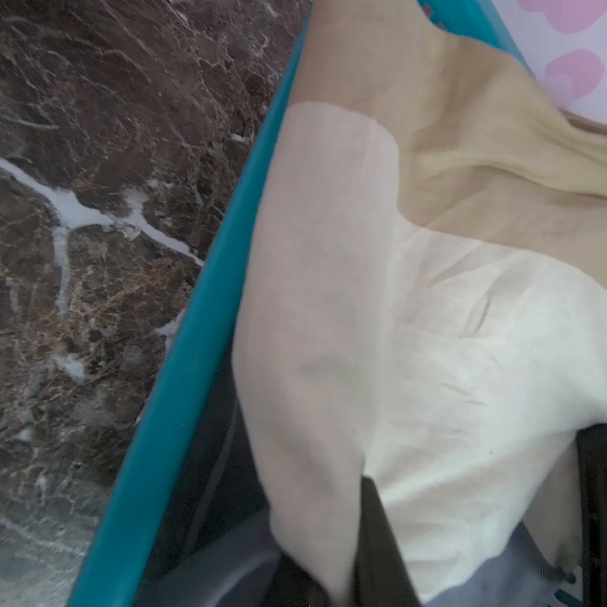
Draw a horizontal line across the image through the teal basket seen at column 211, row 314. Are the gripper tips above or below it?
below
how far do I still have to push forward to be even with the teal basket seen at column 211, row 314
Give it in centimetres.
1.8 centimetres
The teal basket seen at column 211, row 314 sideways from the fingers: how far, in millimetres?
35 millimetres left
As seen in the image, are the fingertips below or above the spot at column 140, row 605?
above
